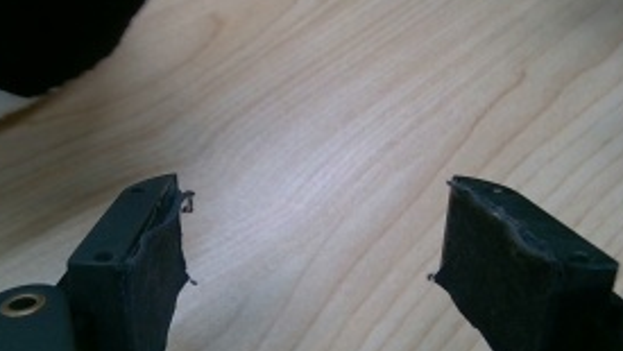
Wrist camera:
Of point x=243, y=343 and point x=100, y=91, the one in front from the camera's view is point x=243, y=343.
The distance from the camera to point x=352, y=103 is 19.0 centimetres.
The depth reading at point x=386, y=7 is 22.1 centimetres.
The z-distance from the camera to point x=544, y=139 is 20.3 centimetres.
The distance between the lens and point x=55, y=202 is 14.2 centimetres.
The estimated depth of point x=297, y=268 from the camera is 15.1 centimetres.
